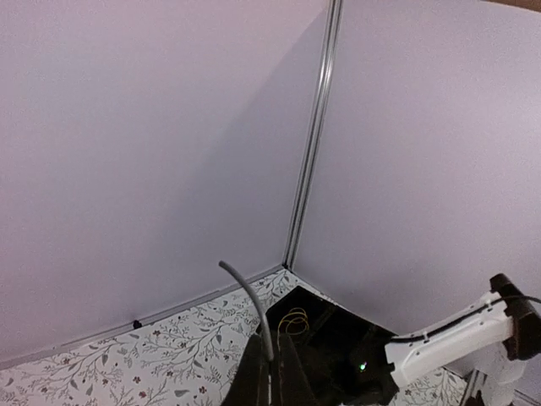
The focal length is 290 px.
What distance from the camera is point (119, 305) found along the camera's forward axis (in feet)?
1.981

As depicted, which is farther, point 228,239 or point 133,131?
point 228,239

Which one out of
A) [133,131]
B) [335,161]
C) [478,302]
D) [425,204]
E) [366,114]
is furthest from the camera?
[335,161]

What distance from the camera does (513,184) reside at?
0.498 metres

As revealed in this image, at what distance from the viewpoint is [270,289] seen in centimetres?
86.5

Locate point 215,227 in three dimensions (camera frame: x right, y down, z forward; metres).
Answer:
(-0.138, 0.074, 0.738)

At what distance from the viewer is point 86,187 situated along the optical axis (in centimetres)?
46.7

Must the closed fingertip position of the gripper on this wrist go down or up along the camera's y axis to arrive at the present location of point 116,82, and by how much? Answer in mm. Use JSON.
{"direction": "up", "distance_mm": 260}

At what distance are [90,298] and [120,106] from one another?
0.419 metres

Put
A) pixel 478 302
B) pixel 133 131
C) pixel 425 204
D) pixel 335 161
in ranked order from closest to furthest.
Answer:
pixel 478 302, pixel 133 131, pixel 425 204, pixel 335 161

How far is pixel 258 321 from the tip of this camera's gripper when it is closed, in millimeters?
690

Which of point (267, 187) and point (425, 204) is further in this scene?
point (267, 187)

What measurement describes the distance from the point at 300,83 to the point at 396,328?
0.780 m

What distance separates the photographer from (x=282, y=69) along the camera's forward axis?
0.697 m

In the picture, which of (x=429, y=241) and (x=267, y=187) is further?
(x=267, y=187)

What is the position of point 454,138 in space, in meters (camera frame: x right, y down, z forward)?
(0.450, -0.148, 0.589)

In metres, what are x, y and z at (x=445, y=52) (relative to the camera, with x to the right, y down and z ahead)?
(0.438, -0.362, 0.555)

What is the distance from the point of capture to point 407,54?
24.74 inches

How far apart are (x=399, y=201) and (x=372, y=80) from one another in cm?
34.0

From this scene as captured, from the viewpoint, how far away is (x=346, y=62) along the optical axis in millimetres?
759

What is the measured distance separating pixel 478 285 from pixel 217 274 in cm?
72.3

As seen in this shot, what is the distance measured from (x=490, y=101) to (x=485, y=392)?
74.4 cm

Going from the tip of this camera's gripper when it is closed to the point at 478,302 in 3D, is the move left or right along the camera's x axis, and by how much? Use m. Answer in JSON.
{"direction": "right", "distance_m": 0.290}

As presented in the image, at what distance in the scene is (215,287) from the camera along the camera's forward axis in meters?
0.823

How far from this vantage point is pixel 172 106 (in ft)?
1.758

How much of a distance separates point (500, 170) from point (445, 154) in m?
0.147

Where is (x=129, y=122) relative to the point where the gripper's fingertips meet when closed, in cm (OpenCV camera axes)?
(-26.0, -19.7, 39.1)
